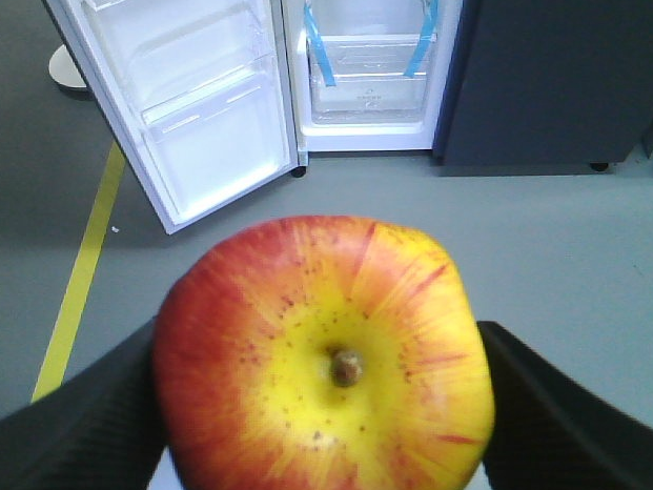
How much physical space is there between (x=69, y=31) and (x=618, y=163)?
1331 millimetres

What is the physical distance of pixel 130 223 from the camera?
1.339m

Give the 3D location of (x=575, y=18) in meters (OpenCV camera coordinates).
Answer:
(0.476, -0.434, 0.983)

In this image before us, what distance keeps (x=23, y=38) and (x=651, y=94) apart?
189.7 centimetres

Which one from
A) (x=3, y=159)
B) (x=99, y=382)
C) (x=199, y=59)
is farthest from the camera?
(x=3, y=159)

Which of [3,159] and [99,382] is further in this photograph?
[3,159]

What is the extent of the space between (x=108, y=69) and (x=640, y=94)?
1093 mm

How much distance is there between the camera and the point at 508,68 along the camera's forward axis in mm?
1086

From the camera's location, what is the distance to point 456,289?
0.105 m

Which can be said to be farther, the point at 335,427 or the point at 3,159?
the point at 3,159

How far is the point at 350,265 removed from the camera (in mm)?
102

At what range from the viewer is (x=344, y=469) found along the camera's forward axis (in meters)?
0.091

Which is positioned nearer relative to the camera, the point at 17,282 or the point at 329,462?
the point at 329,462

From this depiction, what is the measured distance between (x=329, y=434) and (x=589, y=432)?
4.2 centimetres

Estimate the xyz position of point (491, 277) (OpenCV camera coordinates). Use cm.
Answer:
(38.8, 7.5, 122.5)

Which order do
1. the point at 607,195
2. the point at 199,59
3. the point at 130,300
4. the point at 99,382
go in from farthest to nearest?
the point at 607,195 → the point at 130,300 → the point at 199,59 → the point at 99,382

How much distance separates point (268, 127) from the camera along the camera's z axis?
1.203 meters

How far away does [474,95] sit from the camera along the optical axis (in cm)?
114.9

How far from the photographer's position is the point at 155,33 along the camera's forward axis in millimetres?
861

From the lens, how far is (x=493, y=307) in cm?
118.4

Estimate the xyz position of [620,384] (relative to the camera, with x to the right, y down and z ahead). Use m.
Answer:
(0.606, 0.287, 1.088)

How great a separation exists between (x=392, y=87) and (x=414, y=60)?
9.8cm

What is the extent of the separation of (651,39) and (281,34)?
2.412 ft
